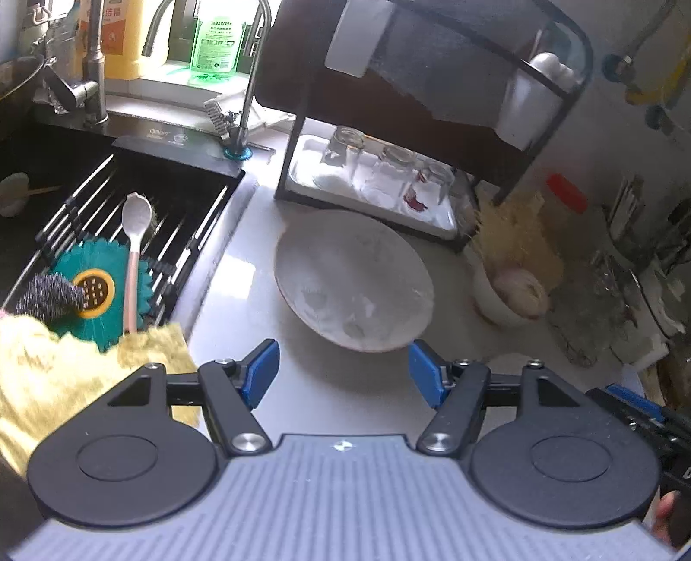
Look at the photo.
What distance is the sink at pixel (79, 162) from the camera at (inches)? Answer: Estimated at 15.0in.
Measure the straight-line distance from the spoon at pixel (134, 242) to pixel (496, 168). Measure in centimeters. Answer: roughly 53.7cm
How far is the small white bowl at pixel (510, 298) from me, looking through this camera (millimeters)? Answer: Maybe 357mm.
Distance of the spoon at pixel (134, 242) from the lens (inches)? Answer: It's roughly 14.5in from the lens.
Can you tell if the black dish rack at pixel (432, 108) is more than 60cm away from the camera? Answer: no
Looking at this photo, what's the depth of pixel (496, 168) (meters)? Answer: That's 0.451m.
